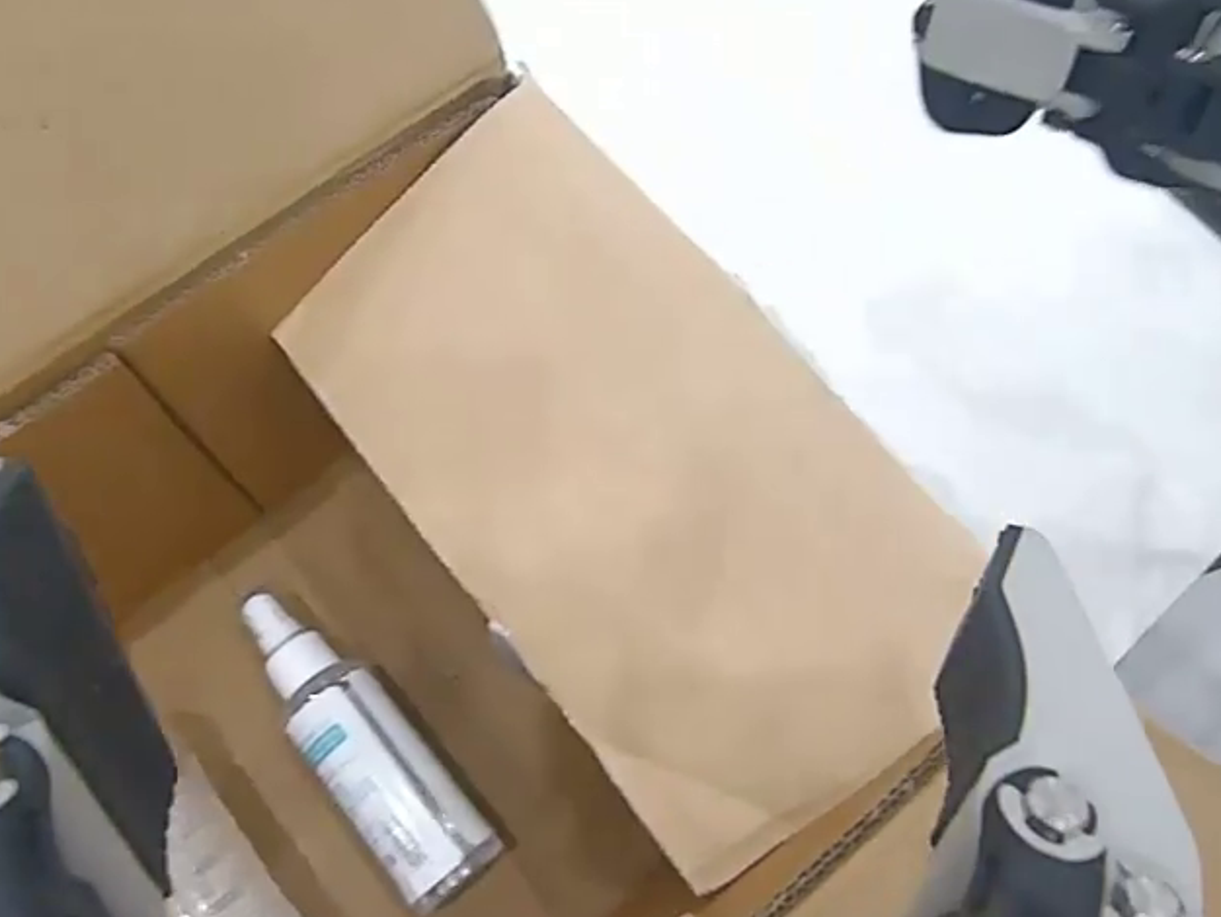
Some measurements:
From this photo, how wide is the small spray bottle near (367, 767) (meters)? 0.040 meters.
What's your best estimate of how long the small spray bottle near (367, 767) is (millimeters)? 144 millimeters.
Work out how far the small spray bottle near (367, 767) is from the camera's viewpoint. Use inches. 13.7 inches.
